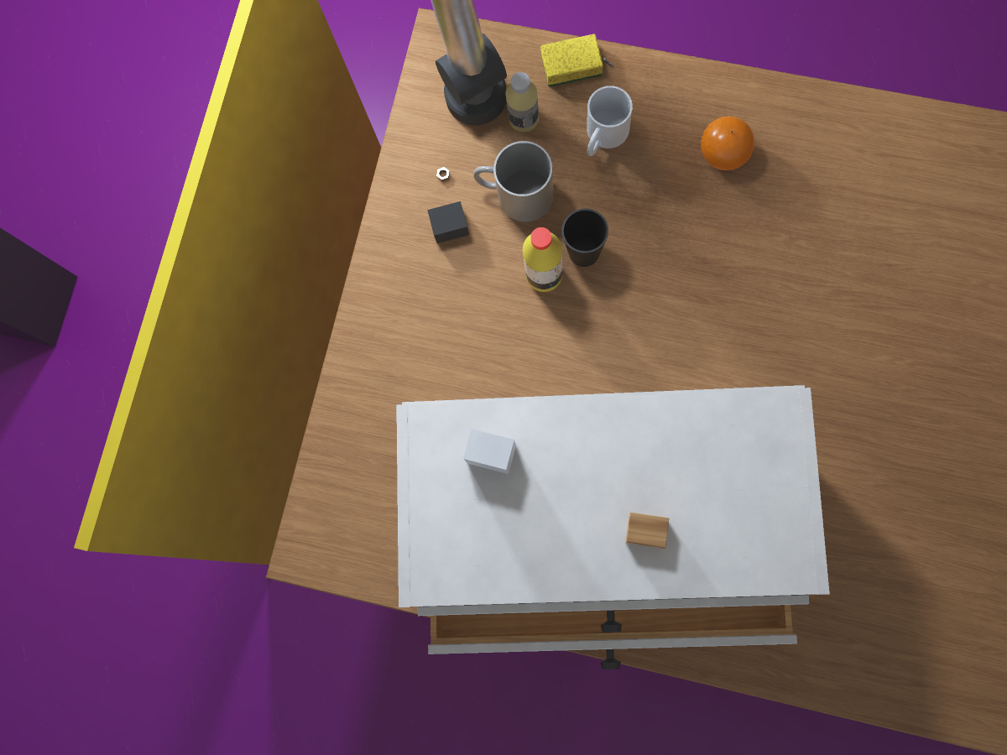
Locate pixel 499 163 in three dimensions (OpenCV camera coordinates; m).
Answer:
(-0.006, -0.335, 1.616)

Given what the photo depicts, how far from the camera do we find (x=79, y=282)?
2512 mm

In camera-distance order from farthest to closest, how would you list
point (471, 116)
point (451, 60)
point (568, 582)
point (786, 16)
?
1. point (786, 16)
2. point (471, 116)
3. point (451, 60)
4. point (568, 582)

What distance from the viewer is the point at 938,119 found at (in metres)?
1.68

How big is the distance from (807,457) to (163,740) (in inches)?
65.29

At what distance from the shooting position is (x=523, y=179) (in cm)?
169.9

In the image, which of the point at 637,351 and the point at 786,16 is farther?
the point at 786,16

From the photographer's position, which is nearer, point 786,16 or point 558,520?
point 558,520

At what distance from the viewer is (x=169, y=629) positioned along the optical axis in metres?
2.33

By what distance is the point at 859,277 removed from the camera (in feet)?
5.36

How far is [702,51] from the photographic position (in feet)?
8.29

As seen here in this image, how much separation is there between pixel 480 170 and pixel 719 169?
0.39 m

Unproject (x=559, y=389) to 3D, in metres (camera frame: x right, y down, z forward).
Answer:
(0.088, 0.019, 1.629)

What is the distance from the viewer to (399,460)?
1329mm

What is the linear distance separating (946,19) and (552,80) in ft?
4.34

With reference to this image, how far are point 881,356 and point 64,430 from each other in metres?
1.83

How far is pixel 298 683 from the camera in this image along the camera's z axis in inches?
90.16
